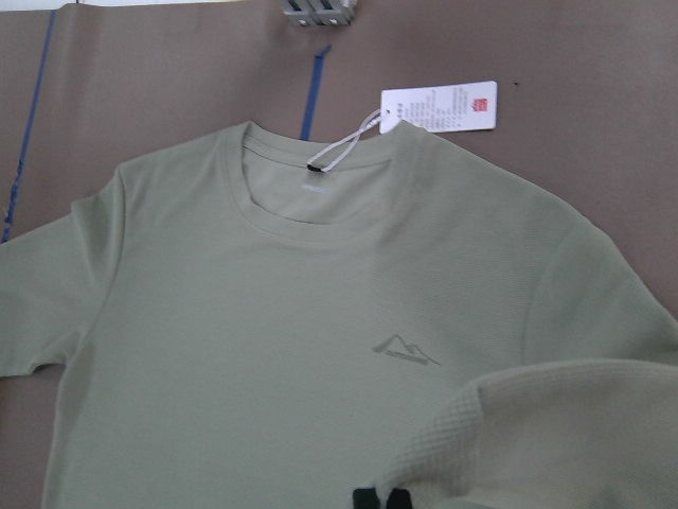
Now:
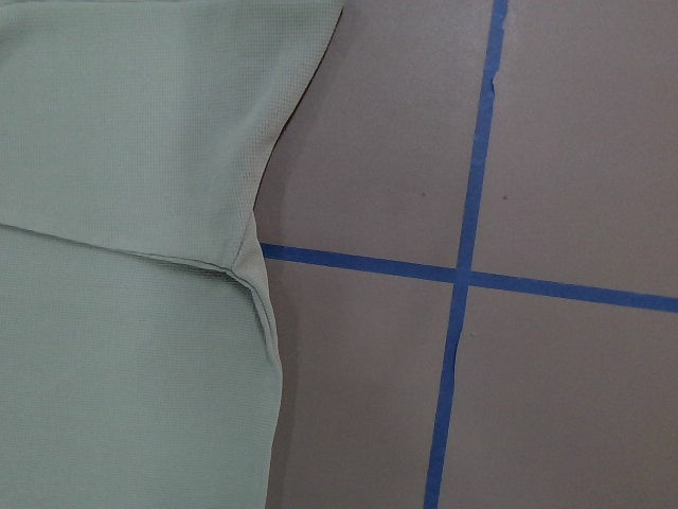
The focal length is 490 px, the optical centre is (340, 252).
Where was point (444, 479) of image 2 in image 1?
out of view
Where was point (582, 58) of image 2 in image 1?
out of view
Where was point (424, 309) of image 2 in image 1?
out of view
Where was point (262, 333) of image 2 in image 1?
out of view
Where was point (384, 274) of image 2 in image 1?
out of view
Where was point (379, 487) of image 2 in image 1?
out of view
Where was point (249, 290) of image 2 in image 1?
out of view
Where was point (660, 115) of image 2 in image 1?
out of view
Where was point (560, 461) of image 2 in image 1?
out of view
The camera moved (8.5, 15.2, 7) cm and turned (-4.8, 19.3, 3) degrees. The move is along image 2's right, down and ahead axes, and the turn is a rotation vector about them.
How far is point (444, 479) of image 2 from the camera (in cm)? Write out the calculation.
In image 1: out of view, so can't triangulate
Depth ≈ 33.1 cm
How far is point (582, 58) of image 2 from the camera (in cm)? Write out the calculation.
In image 1: out of view, so can't triangulate
Depth ≈ 33.0 cm
